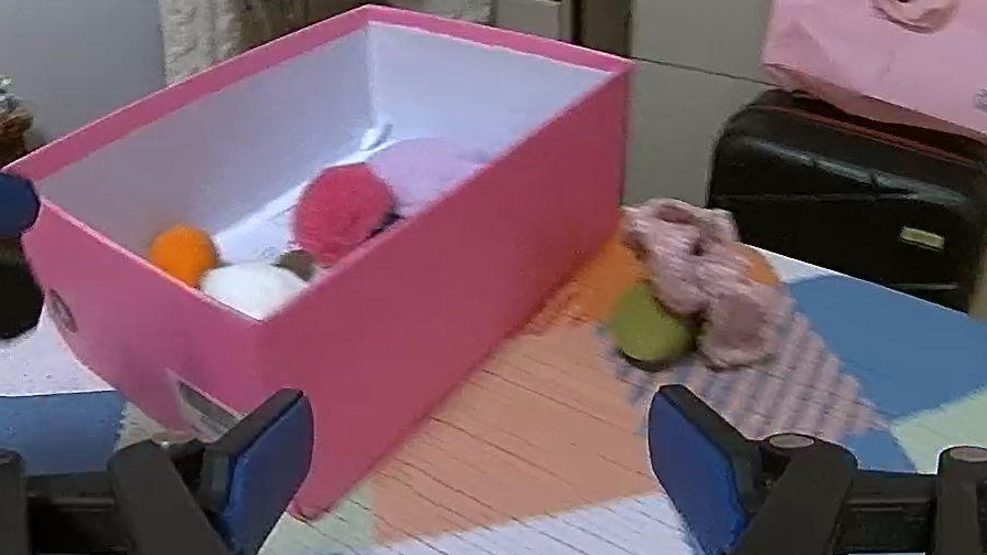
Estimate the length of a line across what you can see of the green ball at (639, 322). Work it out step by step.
Actual span ≈ 4.3 cm
Opposite edges: (615, 303), (684, 358)
Span in pixels = √((684 − 615)² + (358 − 303)²) = 88 px
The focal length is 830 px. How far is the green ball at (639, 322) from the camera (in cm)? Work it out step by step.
Distance = focal length × actual span / span in pixels = 830 × 4.3 / 88 = 40.6 cm
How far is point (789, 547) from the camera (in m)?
0.071
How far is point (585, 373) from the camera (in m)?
0.399
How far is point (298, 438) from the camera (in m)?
0.131
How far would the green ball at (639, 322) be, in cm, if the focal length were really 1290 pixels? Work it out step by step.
Distance = focal length × actual span / span in pixels = 1290 × 4.3 / 88 = 63.0 cm
